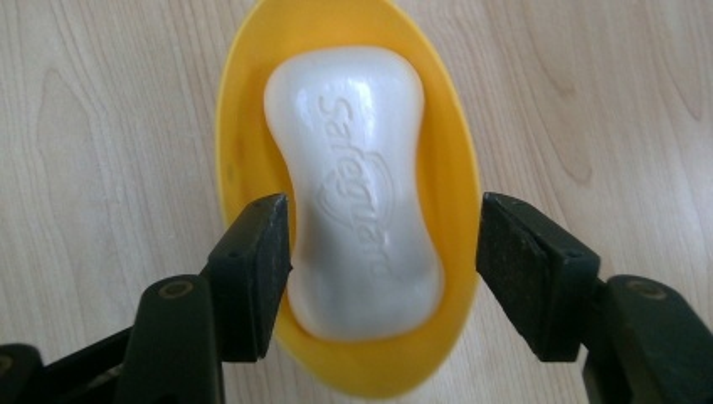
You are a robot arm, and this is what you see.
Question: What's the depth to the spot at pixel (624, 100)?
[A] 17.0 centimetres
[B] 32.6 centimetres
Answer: [A]

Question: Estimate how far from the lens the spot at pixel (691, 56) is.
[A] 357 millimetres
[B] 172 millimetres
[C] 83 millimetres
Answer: [B]

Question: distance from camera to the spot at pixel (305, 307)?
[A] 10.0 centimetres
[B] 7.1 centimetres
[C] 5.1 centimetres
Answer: [A]

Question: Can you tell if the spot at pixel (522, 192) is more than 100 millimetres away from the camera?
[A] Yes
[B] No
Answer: [A]

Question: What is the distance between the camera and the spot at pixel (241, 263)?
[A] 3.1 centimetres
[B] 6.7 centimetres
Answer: [B]

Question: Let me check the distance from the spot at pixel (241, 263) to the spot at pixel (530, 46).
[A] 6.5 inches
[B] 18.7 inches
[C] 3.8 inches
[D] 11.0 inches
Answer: [A]

